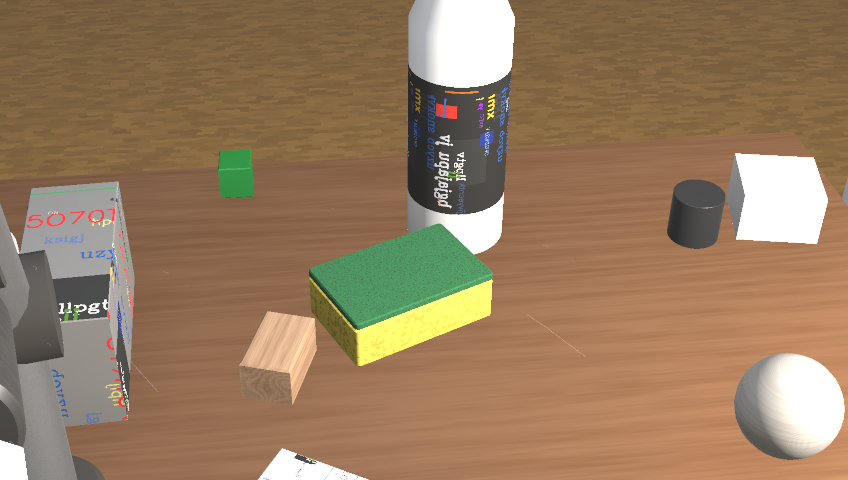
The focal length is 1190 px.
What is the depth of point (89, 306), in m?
0.737
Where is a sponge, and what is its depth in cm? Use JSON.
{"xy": [400, 293], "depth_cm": 82.7}
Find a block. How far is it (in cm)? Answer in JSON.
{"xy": [235, 173], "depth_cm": 97.6}
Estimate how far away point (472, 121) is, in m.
0.858
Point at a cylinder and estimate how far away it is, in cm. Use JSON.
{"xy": [695, 213], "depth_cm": 92.1}
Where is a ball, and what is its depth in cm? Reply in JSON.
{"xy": [789, 406], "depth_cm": 72.0}
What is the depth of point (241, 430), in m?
0.775
